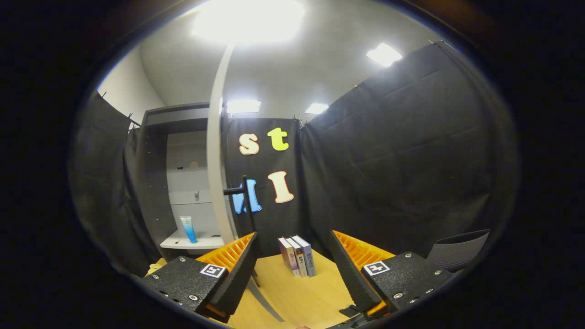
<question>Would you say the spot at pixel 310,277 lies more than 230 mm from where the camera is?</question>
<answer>Yes</answer>
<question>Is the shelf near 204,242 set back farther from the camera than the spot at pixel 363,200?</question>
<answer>No</answer>
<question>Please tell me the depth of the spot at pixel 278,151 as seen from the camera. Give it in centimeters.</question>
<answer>142.8 cm</answer>
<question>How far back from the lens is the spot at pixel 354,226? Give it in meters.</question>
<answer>0.882 m</answer>
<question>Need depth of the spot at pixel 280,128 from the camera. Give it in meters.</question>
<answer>1.509 m</answer>
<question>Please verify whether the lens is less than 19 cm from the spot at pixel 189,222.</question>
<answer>No</answer>
